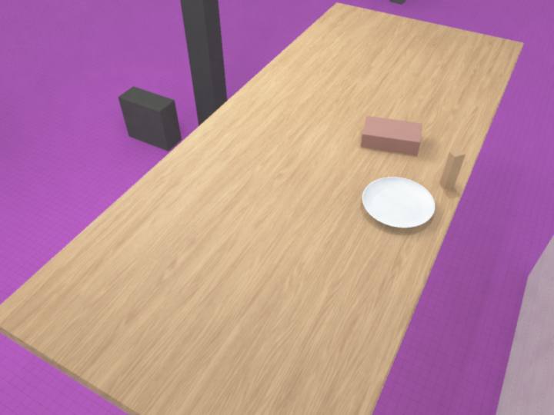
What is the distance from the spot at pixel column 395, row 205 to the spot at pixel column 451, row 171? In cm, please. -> around 12.5 centimetres
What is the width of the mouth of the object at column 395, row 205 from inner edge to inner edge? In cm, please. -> around 13.2 centimetres
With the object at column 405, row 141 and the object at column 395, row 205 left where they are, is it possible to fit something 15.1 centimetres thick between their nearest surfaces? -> no
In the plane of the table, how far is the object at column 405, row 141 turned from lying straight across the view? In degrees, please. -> around 14 deg
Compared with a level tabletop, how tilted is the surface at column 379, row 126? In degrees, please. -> around 0 deg
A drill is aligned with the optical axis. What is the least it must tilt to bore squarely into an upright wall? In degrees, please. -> around 46 deg
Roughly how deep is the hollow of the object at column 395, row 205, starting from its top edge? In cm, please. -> around 1.2 centimetres
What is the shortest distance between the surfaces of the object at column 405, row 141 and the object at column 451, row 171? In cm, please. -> around 9.2 centimetres
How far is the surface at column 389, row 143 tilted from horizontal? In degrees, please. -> around 90 deg
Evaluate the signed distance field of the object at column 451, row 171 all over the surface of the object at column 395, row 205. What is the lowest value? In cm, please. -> around 4.4 centimetres
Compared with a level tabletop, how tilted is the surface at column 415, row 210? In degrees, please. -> around 0 deg
